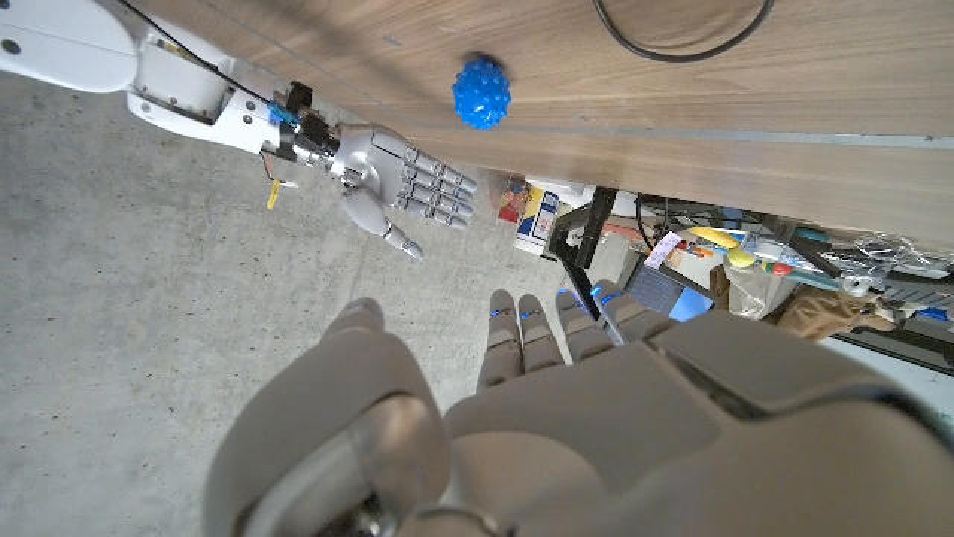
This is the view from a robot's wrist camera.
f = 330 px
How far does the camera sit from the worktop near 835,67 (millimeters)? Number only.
204
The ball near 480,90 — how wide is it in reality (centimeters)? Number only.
5.2
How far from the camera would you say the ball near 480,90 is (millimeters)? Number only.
324
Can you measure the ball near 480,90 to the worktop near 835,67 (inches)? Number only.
10.0
